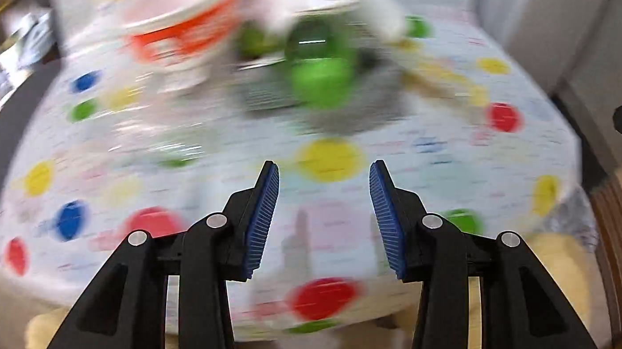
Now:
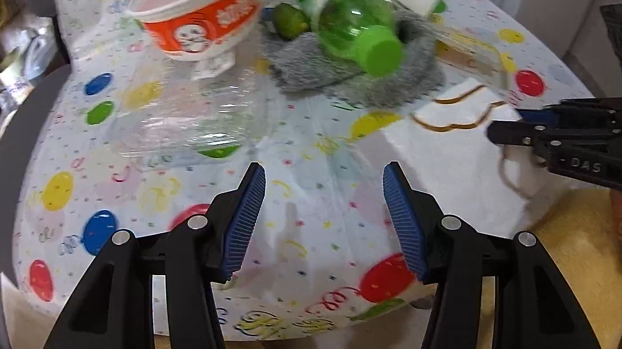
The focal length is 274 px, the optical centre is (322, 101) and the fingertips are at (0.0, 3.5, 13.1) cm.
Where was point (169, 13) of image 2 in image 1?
[144, 26]
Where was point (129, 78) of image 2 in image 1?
[112, 80]
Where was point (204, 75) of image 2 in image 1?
[175, 87]
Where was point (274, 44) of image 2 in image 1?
[244, 63]
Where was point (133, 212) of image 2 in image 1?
[100, 206]
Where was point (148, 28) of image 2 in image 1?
[129, 38]
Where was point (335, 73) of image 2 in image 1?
[296, 96]
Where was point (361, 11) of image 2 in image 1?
[324, 40]
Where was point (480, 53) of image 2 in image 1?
[450, 84]
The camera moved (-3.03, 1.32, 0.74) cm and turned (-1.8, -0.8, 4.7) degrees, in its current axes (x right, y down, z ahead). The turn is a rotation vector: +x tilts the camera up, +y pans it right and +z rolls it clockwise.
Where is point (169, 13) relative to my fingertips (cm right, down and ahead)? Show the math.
Match in image 1: (144, 26)
Lens distortion: too large to triangulate
Depth by eye ~ 18.2 cm
Right of the camera ~ -11.9 cm
Down from the camera ~ -6.9 cm
From the fingertips = (right, down, depth) - fingertips = (-11.9, -6.9, 18.2) - (0.0, 3.5, 13.1) = (-11.9, -10.4, 5.1) cm
Between the fingers? no
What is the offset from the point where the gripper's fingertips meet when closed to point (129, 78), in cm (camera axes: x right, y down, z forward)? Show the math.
Match in image 1: (112, 80)
Lens distortion: too large to triangulate
Depth by eye ~ 26.3 cm
Right of the camera ~ -22.7 cm
Down from the camera ~ -2.7 cm
From the fingertips = (right, down, depth) - fingertips = (-22.7, -2.7, 26.3) - (0.0, 3.5, 13.1) = (-22.7, -6.2, 13.2) cm
Between the fingers? no
